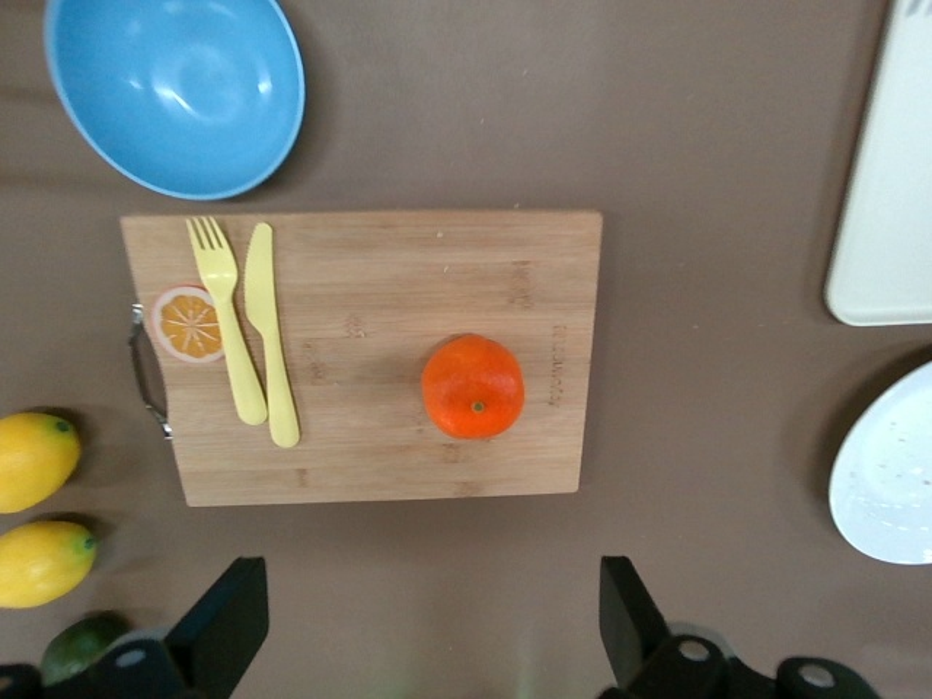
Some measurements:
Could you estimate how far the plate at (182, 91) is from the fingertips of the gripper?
0.337 meters

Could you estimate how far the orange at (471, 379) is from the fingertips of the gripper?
0.221 meters

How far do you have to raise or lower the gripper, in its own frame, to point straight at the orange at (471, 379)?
up: 0.027 meters

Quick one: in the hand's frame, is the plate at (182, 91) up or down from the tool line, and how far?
up: 0.210 meters

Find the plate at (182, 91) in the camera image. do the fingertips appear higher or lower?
lower

